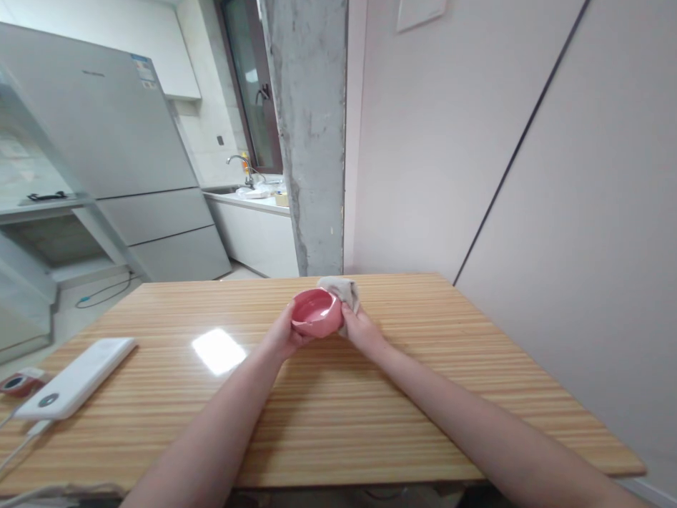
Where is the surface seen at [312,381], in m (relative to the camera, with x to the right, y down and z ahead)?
(-0.043, 0.267, 0.351)

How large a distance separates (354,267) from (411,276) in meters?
0.301

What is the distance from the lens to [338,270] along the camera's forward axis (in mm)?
886

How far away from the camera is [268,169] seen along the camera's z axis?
6.468 feet

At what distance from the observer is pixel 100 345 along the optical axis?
0.370 m

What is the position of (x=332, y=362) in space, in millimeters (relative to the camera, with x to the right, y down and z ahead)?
(-12, 249, 389)

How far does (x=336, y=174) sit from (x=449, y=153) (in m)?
0.308

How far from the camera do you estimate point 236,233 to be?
1.587 m

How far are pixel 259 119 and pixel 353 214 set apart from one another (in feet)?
5.611

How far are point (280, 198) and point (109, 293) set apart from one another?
1.861 meters

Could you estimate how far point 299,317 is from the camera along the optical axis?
43.2cm

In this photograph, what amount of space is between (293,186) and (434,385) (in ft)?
2.558

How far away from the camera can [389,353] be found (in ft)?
1.087

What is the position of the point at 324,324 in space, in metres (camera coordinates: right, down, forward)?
(-0.024, 0.153, 0.365)

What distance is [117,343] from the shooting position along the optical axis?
1.250 ft

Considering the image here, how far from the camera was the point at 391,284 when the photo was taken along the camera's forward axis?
61.4 centimetres

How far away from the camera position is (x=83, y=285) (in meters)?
1.753

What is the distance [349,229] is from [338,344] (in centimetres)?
50.8
